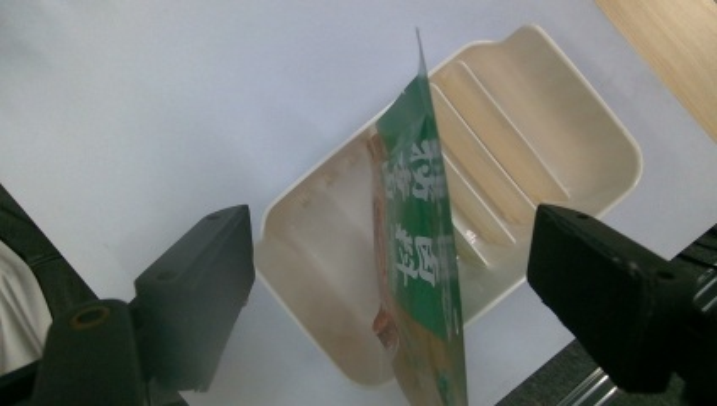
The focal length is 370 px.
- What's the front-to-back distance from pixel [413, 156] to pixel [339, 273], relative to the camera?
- 7 in
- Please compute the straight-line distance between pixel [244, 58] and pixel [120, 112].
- 5 in
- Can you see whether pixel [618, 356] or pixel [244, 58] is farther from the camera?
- Pixel [244, 58]
